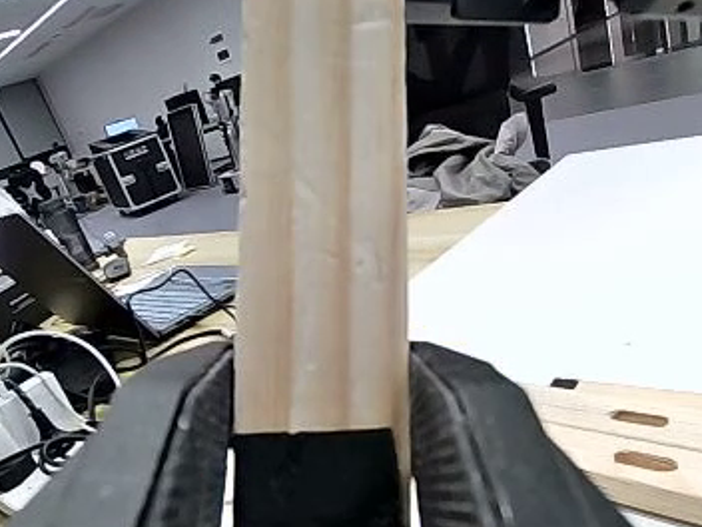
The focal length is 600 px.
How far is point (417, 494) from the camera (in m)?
0.089
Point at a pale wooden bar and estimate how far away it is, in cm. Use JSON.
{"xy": [322, 146], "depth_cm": 10.1}
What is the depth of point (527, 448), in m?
0.067
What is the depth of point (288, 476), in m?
0.094
